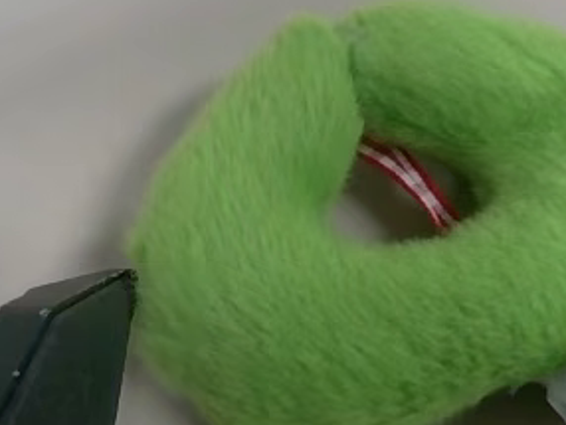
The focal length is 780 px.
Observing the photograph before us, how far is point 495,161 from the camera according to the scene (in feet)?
0.31

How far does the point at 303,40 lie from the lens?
0.10 metres

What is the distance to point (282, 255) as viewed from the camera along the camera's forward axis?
0.291 feet

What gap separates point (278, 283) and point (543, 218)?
31 millimetres

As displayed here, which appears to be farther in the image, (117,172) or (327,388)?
(117,172)

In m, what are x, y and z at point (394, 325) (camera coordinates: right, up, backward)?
(0.012, -0.012, -0.085)

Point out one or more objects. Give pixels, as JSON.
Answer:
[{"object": "green ring", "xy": [402, 218]}]

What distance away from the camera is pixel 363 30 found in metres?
0.10

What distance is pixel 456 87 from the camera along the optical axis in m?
0.10

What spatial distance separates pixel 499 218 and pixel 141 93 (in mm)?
59

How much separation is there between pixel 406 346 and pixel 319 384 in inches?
0.42

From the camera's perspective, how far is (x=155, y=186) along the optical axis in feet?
0.33

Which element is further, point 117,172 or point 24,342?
point 117,172

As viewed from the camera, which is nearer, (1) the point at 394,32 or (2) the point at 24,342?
(2) the point at 24,342

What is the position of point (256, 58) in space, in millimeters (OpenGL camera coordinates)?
(-3, 21, -105)

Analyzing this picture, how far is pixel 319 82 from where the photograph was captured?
3.79 inches

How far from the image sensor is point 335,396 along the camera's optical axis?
0.08 meters
